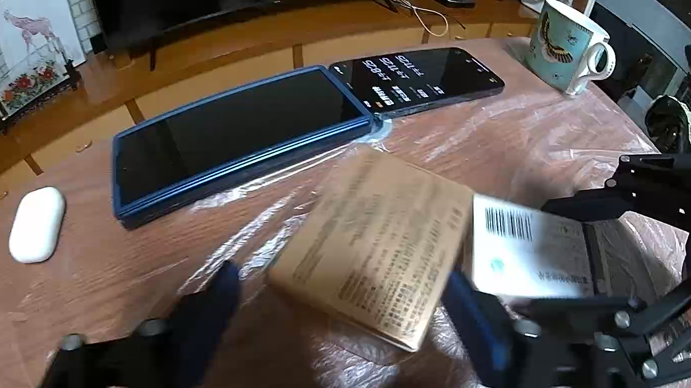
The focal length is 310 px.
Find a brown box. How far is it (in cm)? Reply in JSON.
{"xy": [372, 257], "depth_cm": 8.3}
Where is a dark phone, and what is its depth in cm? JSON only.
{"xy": [400, 83], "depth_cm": 21.7}
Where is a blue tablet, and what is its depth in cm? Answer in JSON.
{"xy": [208, 146], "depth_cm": 16.1}
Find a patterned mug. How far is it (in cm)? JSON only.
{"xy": [567, 44], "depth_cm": 22.0}
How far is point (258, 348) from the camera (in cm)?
11.5
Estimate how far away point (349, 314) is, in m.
0.07
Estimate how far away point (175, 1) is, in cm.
74.3
